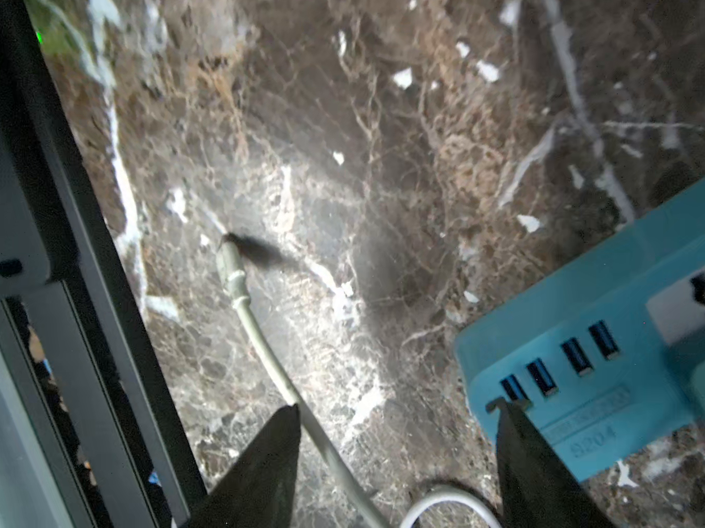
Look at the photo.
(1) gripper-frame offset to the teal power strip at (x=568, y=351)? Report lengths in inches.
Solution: right: 2.2 in, up: 0.2 in, forward: 0.8 in
